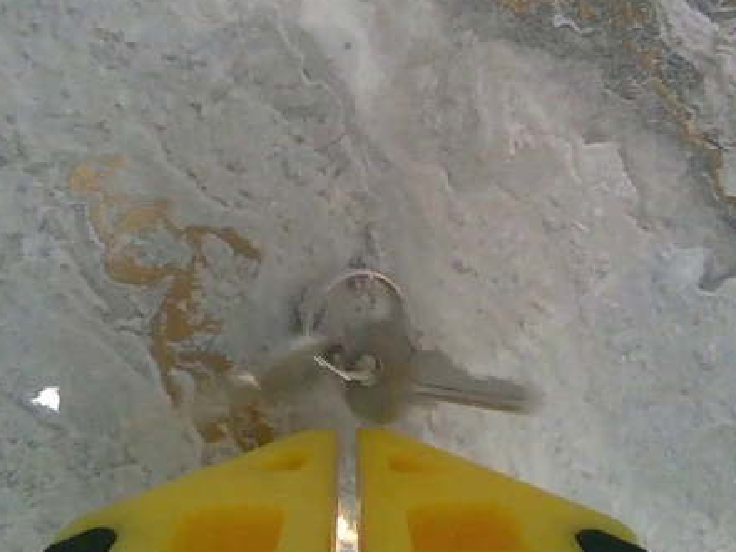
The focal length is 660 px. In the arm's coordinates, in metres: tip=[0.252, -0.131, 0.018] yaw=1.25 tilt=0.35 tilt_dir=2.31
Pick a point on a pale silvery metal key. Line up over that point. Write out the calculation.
Pale silvery metal key: at (378, 368)
Where the gripper would land: (338, 444)
Error right in the image ≈ 0.006 m
Error up in the image ≈ 0.011 m
Image right, in the arm's axes = (cos(yaw), sin(yaw)) = (cos(1.25), sin(1.25)) = (0.315, 0.949)
Image up, in the arm's axes = (-sin(yaw), cos(yaw)) = (-0.949, 0.315)
Move = error right × image right + error up × image up = 0.006 × (0.315, 0.949) + 0.011 × (-0.949, 0.315) = (-0.009, 0.009) m
Goal = tip + move = (0.252, -0.131) + (-0.009, 0.009) = (0.243, -0.122) m
Length of the move = √((-0.009)² + 0.009²) = 0.013 m
Lined up before moving (within 0.02 m)? 0.013 < 0.02, so yes
